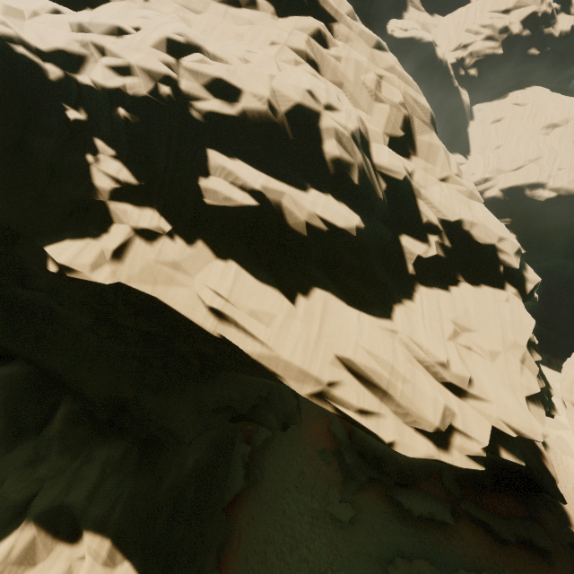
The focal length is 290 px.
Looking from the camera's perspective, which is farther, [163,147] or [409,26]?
[409,26]

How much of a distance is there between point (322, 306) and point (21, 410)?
458 inches

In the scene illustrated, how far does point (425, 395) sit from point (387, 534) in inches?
641

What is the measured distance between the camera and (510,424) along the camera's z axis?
989 centimetres

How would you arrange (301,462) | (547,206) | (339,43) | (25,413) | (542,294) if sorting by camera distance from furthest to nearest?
1. (542,294)
2. (547,206)
3. (301,462)
4. (339,43)
5. (25,413)

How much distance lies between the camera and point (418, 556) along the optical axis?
1805 cm

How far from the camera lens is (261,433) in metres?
22.3

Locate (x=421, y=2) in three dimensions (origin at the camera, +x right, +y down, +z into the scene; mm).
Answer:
(26279, -55438, 55875)

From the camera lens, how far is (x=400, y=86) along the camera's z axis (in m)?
13.8

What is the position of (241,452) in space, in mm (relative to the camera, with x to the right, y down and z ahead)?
(-3082, 11261, 19531)

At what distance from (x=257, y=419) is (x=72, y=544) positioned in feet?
23.4

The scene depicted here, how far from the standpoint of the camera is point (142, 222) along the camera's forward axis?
9.46 m

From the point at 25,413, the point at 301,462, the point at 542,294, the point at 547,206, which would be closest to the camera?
the point at 25,413

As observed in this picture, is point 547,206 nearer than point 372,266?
No

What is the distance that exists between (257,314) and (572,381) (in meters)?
46.7

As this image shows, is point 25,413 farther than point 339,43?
No

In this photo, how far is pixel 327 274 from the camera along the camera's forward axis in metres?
10.7

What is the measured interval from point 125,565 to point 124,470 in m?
2.83

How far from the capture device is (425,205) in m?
12.6

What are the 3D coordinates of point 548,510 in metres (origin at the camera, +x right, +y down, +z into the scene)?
(21.17, 18.12, 23.23)

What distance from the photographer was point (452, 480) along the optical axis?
22.7 meters

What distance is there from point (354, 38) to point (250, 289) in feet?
44.3

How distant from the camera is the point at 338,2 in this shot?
14.1 m
